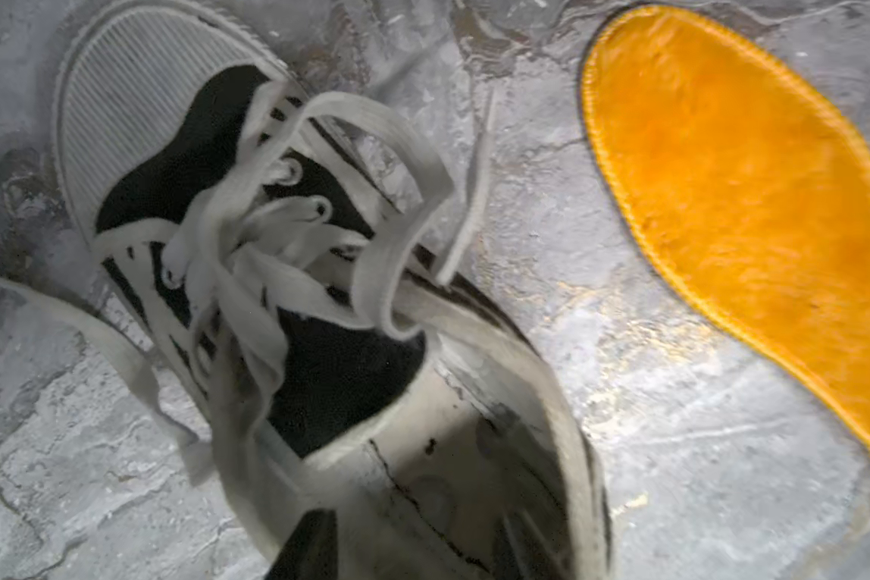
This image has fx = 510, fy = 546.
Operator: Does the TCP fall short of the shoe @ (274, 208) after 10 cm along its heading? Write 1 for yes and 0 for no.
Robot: 0
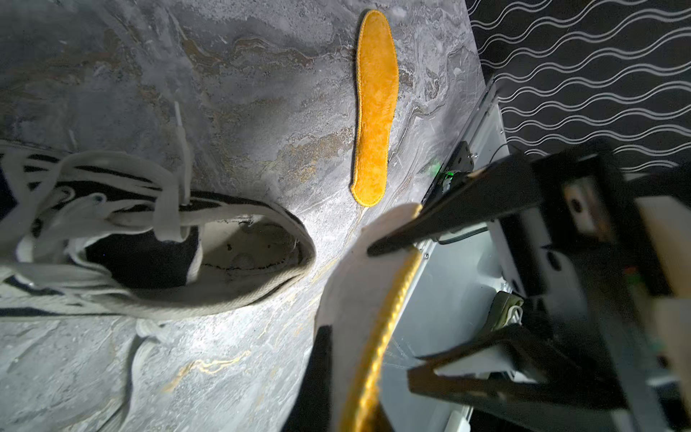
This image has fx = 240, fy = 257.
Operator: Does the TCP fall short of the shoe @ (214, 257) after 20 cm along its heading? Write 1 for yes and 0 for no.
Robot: 0
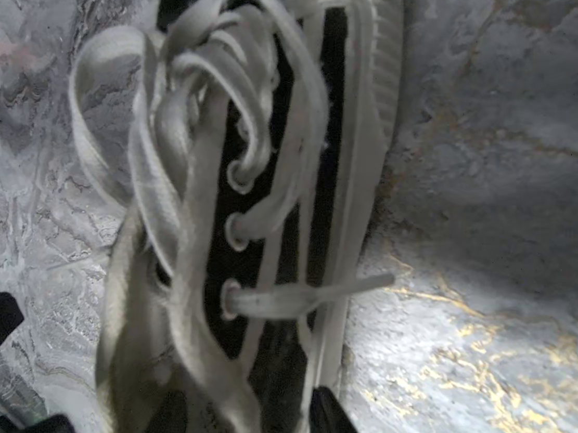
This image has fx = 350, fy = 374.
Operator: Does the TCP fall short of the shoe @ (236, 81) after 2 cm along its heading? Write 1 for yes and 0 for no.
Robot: 1
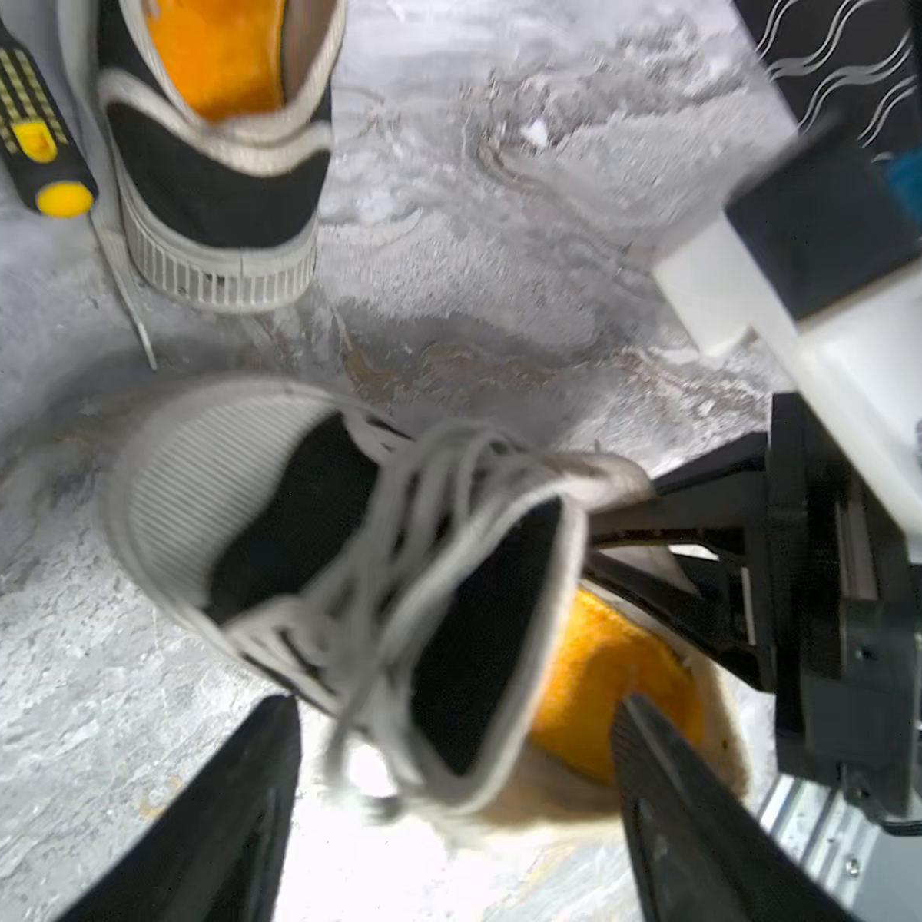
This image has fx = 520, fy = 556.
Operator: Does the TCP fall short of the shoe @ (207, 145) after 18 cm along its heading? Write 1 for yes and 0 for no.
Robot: 0
